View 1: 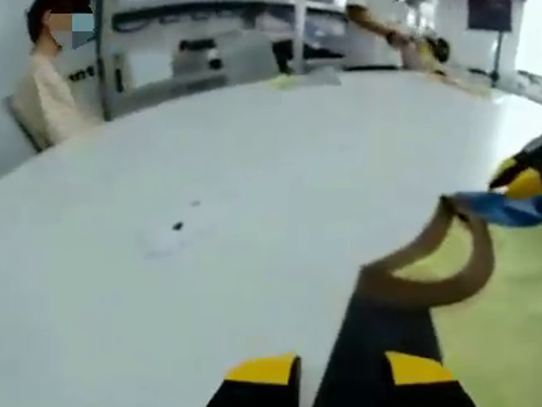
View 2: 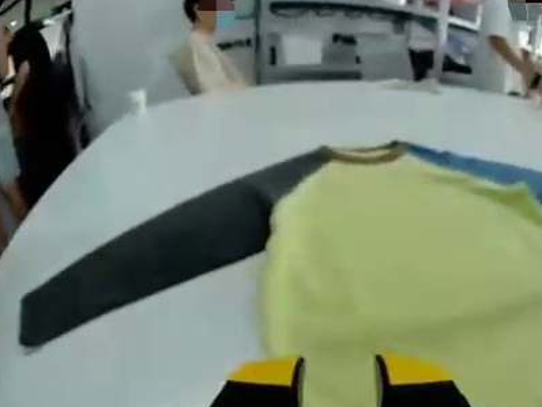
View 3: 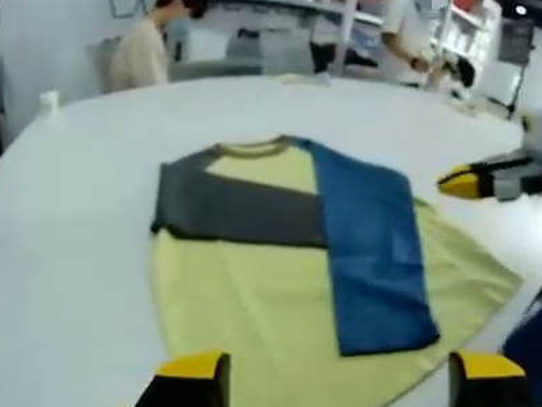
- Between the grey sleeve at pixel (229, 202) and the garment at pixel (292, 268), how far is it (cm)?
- Around 12.5 cm, point to point.
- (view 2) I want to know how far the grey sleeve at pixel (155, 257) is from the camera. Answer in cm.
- Close to 27.4 cm.
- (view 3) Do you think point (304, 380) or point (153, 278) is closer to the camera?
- Point (304, 380) is closer.
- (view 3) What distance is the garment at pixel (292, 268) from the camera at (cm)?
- It's 26.8 cm away.
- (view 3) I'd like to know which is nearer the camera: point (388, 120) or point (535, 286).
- Point (535, 286) is the nearer one.
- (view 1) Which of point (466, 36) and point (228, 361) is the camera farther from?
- Point (466, 36).
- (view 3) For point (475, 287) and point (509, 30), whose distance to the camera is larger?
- Point (509, 30) is the farther one.
